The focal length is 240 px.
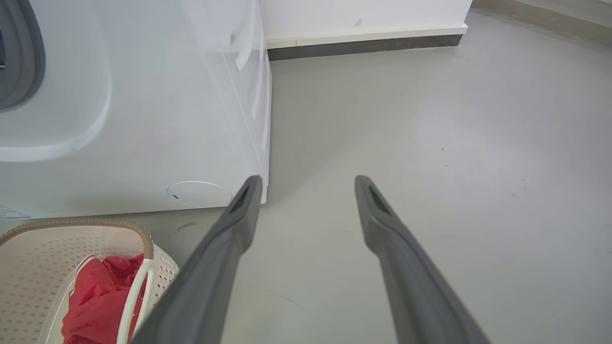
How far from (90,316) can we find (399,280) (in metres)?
0.470

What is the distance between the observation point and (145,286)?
32.2cm

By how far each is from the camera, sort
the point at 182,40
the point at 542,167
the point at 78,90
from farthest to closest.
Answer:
the point at 542,167
the point at 78,90
the point at 182,40

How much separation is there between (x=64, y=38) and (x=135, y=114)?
0.305 feet

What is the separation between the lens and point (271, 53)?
838 mm

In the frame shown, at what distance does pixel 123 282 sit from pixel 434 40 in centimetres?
108.9

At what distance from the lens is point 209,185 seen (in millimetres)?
417

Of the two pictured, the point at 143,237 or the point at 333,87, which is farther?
the point at 333,87

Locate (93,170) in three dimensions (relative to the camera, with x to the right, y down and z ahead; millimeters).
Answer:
(-331, 2, 357)

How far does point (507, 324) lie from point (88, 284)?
27.50 inches

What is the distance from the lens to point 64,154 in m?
0.321

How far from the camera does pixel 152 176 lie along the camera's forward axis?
38.0 cm

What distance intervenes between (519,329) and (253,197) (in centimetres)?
53.1

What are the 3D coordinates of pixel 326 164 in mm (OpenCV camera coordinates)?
(55, -13, 581)

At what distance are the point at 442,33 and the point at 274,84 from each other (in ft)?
1.936

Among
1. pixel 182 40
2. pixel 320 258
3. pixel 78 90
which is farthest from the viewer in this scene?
pixel 320 258

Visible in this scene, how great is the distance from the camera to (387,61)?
80.5 cm

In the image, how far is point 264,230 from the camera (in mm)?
493

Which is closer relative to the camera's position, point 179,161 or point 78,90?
point 78,90

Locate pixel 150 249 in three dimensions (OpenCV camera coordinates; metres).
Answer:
(-0.217, 0.114, 0.325)

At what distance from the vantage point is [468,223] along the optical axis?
0.474 meters

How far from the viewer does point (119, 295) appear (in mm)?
363

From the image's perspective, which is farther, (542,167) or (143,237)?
(542,167)
